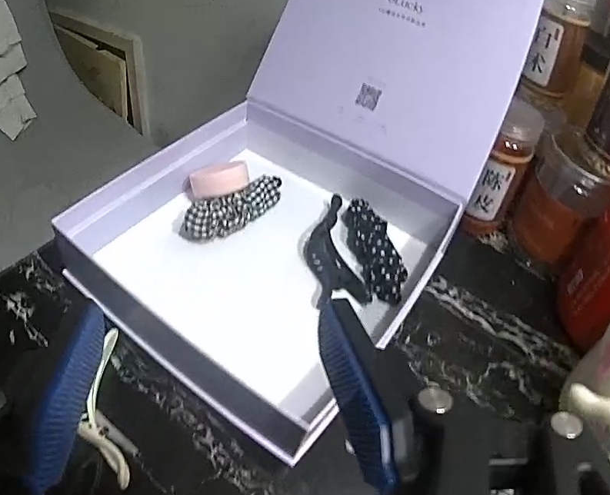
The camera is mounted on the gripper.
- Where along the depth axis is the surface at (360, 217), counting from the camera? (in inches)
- about 15.2 inches
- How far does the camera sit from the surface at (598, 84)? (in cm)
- about 36.6 centimeters
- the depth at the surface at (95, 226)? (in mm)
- about 333 millimeters
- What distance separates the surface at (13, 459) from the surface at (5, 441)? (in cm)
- about 0.5 centimeters
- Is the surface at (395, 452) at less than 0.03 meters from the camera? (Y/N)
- N
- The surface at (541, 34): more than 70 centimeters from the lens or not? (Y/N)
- N
